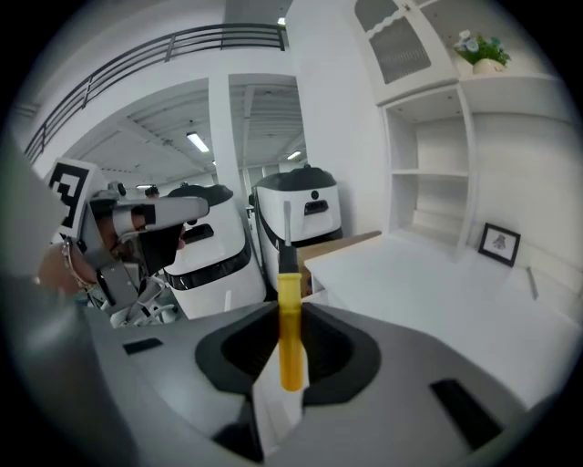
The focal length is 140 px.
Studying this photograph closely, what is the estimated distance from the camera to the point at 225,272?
0.713m

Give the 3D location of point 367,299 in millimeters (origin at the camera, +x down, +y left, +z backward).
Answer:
(134, -153, -249)

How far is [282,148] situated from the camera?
4.029m

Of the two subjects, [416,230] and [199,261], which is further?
[199,261]

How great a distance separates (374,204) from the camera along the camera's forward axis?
767 mm

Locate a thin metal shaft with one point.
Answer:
(286, 225)

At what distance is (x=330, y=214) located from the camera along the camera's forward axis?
0.845 meters

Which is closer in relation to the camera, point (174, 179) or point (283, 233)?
point (283, 233)

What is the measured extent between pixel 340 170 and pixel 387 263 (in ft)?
2.881

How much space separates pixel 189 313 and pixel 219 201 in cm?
71.6

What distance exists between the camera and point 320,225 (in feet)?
2.728

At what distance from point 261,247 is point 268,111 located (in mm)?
2745

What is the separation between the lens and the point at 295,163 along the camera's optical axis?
4.304 meters

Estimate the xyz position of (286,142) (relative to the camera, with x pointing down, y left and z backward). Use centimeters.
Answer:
(-293.2, 22.3, -389.2)

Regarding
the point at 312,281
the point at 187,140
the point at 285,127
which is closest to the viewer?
the point at 312,281

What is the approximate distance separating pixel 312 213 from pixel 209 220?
560 mm

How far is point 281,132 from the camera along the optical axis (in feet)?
10.651

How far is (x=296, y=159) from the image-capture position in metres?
4.288

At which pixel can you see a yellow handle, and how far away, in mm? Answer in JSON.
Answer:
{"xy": [290, 338], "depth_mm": 96}
